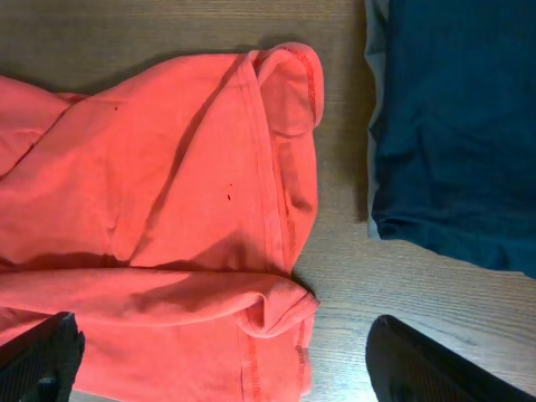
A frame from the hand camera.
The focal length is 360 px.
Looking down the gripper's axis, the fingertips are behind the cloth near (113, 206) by twenty-two centimetres.
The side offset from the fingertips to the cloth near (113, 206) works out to ten centimetres to the left.
